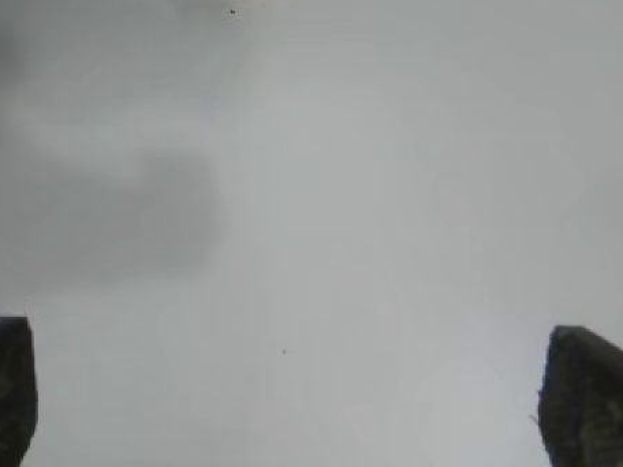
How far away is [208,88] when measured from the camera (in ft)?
1.169

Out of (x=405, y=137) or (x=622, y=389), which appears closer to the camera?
(x=622, y=389)

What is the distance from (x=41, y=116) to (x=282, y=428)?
0.641 ft

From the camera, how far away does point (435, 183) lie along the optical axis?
1.171 ft

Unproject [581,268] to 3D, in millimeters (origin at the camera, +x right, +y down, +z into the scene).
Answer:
(134, 17, 357)

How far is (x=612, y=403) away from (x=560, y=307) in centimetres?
26.5

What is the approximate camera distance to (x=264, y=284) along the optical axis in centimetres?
34.7

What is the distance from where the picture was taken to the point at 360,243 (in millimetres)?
352

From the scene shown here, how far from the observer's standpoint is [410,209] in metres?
0.355

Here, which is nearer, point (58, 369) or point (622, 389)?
point (622, 389)

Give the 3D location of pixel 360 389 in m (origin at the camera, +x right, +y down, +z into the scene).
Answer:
(0.023, 0.075, 0.345)

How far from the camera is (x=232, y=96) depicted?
35.7 cm

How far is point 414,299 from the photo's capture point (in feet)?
1.151

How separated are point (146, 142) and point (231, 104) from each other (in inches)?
1.86

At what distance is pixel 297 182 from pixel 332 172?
0.062 ft

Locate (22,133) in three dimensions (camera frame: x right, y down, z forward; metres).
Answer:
(-0.146, -0.051, 0.349)

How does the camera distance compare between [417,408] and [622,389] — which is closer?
[622,389]

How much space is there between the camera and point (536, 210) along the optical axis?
35.9cm

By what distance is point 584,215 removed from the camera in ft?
1.180

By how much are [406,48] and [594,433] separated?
11.22 inches

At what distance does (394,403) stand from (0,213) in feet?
0.700
